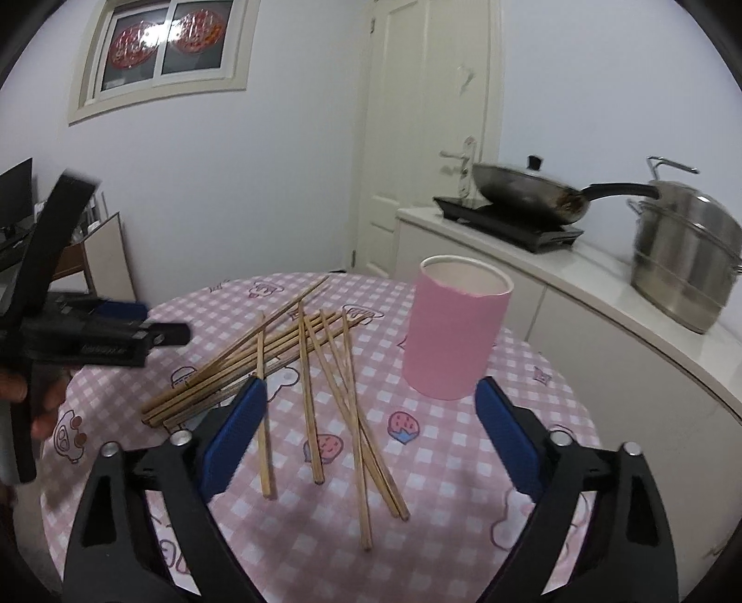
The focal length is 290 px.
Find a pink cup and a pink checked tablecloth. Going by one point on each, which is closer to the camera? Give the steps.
Pink cup: at (454, 334), depth ~ 20.9 cm
Pink checked tablecloth: at (431, 463), depth ~ 18.2 cm
Compare the depths: 18.2 < 20.9
Closer: pink checked tablecloth
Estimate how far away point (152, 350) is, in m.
0.251
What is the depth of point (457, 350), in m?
0.215
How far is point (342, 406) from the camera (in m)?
0.224
